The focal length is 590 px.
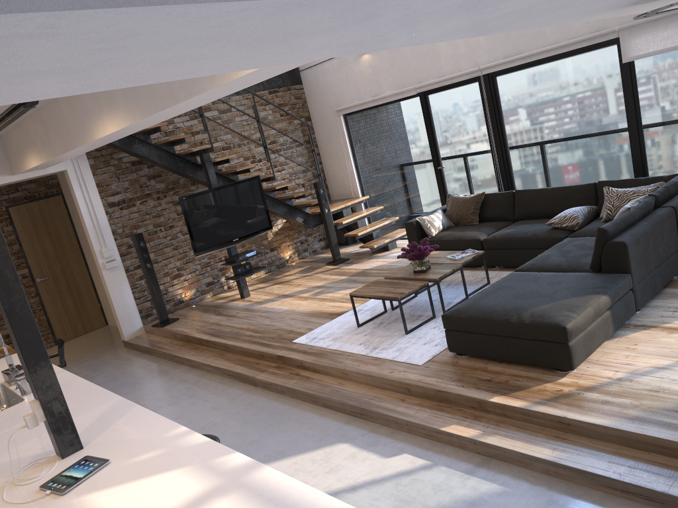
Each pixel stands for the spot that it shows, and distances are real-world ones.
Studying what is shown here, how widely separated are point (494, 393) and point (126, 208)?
555 cm

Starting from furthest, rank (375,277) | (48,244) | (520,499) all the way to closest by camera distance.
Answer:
(48,244) → (375,277) → (520,499)

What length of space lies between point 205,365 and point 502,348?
125 inches

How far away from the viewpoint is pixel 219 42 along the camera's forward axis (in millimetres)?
1092

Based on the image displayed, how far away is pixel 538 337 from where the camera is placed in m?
3.82

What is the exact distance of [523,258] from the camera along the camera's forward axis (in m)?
6.04

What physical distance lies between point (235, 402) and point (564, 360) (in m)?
2.78

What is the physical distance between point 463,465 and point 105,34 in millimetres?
3199

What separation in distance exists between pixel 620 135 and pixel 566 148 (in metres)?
0.62

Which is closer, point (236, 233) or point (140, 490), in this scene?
point (140, 490)

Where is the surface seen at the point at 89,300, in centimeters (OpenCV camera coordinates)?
(-382, 57, 896)

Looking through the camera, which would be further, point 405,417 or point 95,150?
point 95,150

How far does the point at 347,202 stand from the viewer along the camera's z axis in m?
8.97

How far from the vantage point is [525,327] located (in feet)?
12.7

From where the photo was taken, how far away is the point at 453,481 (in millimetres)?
3320

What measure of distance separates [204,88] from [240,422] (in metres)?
2.66

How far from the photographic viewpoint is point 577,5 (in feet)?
6.58

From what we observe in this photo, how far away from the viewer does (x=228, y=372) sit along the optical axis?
567cm

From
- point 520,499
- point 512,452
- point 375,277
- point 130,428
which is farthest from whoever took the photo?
point 375,277

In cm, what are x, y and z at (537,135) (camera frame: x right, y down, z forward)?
(234, -150, 690)

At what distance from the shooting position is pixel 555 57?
21.1 ft

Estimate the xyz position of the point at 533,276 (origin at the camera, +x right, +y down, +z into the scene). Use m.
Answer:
(1.55, 0.10, 4.67)

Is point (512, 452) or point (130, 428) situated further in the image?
point (512, 452)
